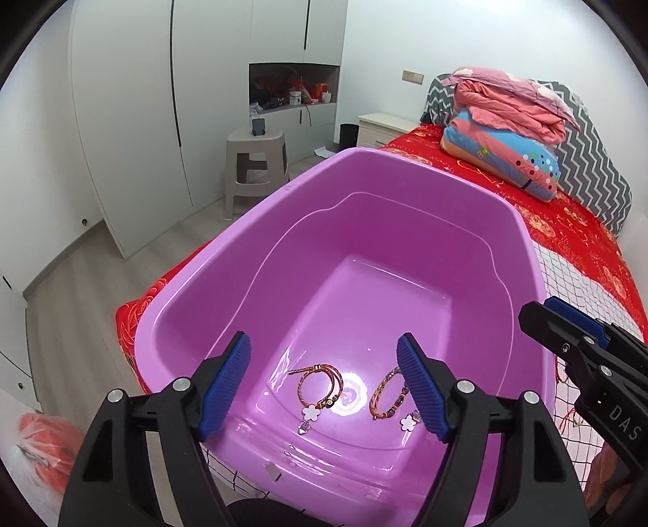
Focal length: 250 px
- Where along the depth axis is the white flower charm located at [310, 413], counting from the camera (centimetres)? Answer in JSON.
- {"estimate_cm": 24.9}
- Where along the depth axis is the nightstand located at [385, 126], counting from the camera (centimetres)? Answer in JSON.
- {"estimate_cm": 149.7}
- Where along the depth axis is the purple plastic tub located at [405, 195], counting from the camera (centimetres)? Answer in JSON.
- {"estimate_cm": 32.6}
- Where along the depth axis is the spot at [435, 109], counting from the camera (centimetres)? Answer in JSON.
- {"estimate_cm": 135.9}
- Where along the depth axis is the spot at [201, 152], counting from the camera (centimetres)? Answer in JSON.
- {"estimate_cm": 117.7}
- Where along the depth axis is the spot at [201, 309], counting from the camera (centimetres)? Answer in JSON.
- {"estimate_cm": 15.2}
